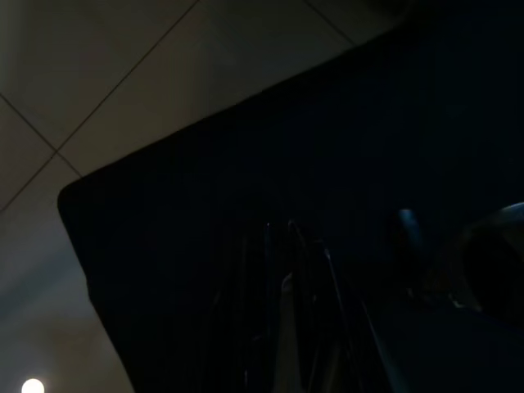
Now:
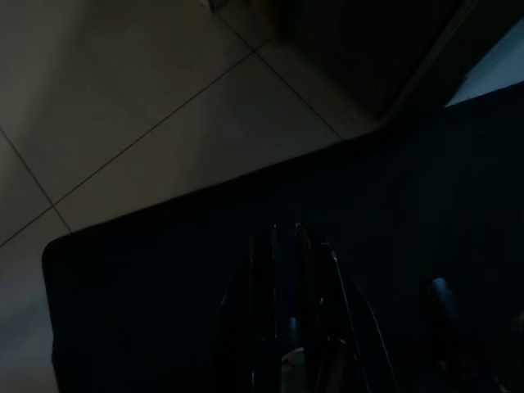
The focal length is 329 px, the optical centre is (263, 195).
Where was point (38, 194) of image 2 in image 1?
[39, 142]
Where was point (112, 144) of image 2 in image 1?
[103, 78]
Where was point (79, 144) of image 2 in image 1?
[68, 83]
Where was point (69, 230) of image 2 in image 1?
[78, 175]
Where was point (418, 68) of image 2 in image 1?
out of view
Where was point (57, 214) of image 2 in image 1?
[63, 159]
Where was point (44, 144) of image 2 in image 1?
[31, 88]
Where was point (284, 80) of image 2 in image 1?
out of view
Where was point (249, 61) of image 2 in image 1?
out of view
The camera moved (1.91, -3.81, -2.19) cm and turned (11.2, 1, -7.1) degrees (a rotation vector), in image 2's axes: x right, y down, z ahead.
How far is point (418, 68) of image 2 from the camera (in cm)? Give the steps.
Same point in image 1: out of view, so can't triangulate
Depth by eye: about 53.5 cm
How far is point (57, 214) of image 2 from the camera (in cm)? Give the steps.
Same point in image 1: (63, 159)
Lens distortion: small
Corrected for the turn = (63, 159) rotated by (-11.2, -1, 7.1) degrees = (59, 198)
Disparity in y = 198 - 214 = -16 px
Pixels from centre = 198 - 195 = 3 px
Depth = (focal length * move down - pixels from centre * move ahead) / disparity = (329 * (-3.81) - 3 * (-2.19)) / (-16) = (-1253.49 - (-6.57)) / (-16) = -1246.92 / (-16) = 77.9 cm
